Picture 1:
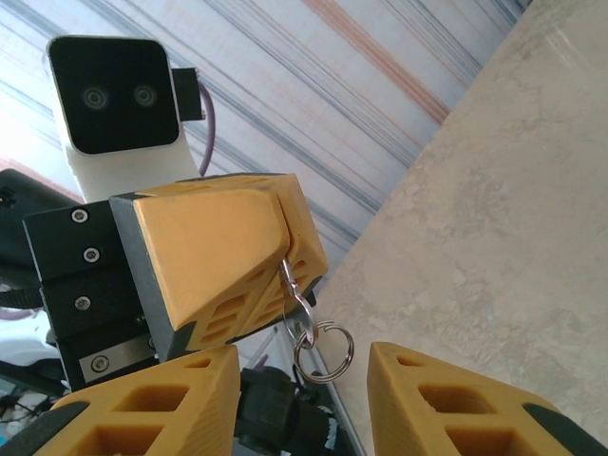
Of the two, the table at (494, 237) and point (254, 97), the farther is point (254, 97).
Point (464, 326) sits 409 millimetres from the camera.
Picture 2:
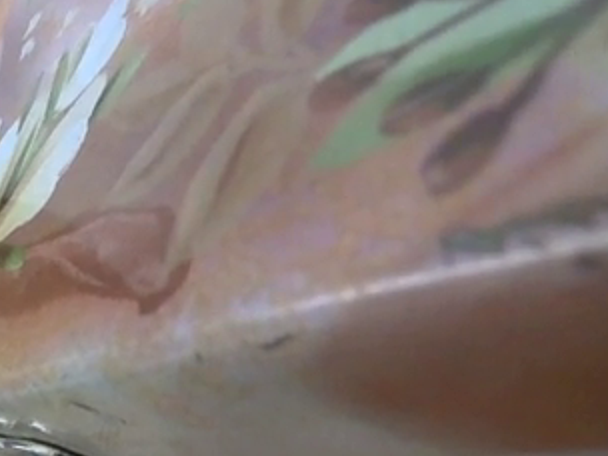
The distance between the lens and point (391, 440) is 55 millimetres.
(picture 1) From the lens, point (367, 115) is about 707 millimetres away.
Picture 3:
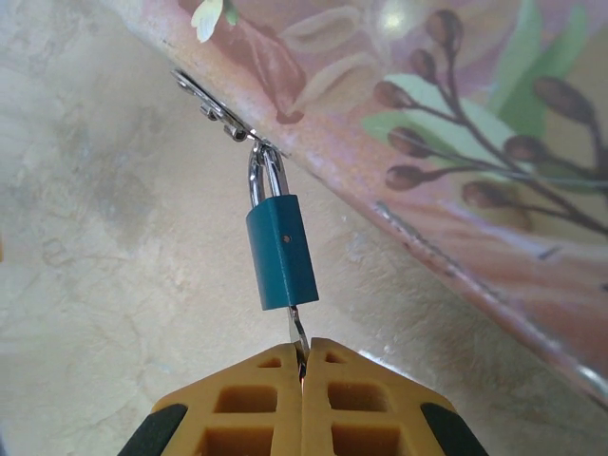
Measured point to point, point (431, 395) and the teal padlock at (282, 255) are 42 millimetres apart.
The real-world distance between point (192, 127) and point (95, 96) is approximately 124 millimetres.
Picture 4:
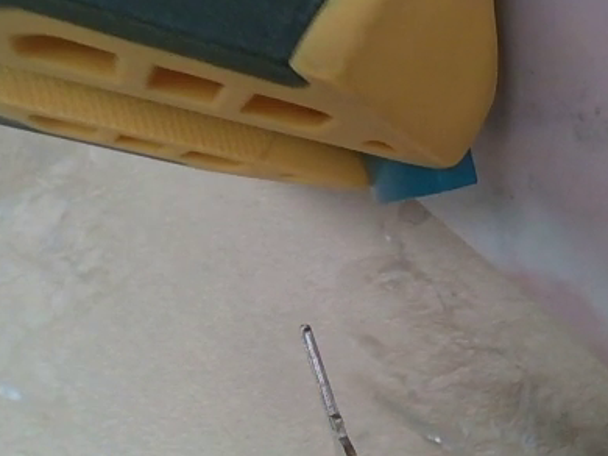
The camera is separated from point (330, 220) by 187 millimetres.
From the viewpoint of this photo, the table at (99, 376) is 177 millimetres away.
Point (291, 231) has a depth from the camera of 188 millimetres.
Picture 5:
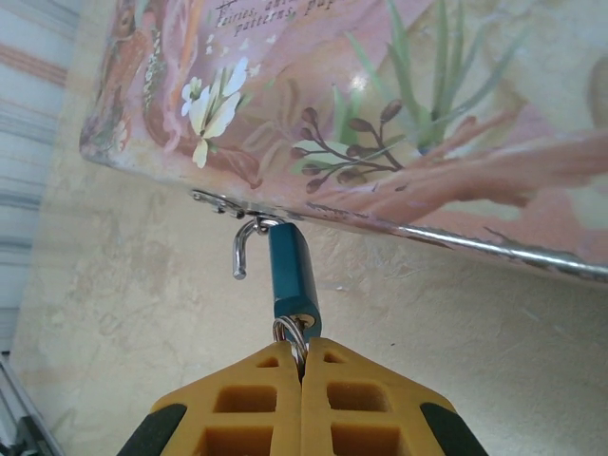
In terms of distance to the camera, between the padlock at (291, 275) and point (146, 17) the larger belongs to point (146, 17).
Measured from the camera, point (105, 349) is 332 millimetres away.
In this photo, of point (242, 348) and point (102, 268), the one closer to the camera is point (242, 348).
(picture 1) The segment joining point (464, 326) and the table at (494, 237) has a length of 112 millimetres.
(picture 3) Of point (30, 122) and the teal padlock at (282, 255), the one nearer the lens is the teal padlock at (282, 255).
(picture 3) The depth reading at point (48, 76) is 327 millimetres.
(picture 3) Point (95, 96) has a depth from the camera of 267 millimetres.
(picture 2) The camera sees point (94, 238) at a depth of 62 millimetres.
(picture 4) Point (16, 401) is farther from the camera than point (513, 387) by 32 millimetres.
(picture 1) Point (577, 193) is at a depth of 381 millimetres.
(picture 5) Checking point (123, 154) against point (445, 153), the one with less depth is point (445, 153).
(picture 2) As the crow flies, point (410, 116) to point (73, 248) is 33 millimetres.
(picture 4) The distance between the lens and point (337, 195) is 191 millimetres.
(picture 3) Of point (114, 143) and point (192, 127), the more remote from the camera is point (114, 143).
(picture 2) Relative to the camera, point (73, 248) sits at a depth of 64 millimetres.
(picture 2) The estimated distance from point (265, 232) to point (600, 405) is 22 millimetres.
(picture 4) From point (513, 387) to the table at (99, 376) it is 115 millimetres.
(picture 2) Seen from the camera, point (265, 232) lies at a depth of 48 millimetres.
